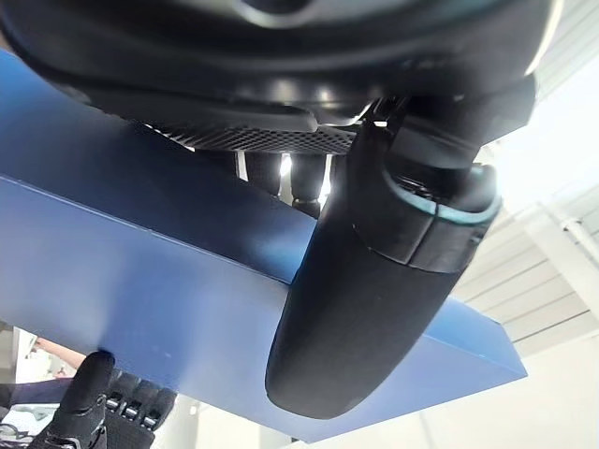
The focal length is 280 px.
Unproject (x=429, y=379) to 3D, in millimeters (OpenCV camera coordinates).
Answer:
(64, 76, 151)

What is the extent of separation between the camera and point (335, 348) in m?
0.060

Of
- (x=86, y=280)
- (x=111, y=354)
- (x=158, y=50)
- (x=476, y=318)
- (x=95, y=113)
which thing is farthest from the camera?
(x=111, y=354)

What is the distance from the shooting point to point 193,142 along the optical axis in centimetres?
8.6

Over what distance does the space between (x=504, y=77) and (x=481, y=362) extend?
0.131m

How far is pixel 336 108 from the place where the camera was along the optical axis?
0.052m

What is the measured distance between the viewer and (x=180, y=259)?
0.092 metres

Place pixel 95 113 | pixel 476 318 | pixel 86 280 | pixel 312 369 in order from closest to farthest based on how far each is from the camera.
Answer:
1. pixel 312 369
2. pixel 95 113
3. pixel 86 280
4. pixel 476 318

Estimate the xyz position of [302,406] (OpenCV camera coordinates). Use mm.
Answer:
(-2, 43, 72)

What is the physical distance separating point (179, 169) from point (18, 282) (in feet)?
0.362

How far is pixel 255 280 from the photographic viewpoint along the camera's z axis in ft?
0.306

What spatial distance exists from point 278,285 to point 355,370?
1.55 inches

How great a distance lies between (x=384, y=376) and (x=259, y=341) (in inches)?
3.02

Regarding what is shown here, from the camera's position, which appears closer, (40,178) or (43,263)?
(40,178)

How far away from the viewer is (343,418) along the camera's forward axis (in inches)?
7.95

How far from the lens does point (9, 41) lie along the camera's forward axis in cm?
4.1

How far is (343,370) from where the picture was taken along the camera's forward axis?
0.064 metres

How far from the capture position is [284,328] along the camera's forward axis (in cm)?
6.7

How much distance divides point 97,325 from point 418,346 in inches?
6.73

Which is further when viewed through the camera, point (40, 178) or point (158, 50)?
point (40, 178)

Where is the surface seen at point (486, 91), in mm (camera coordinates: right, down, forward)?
(29, -24, 46)

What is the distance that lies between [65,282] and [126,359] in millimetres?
94

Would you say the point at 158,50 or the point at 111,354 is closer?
the point at 158,50
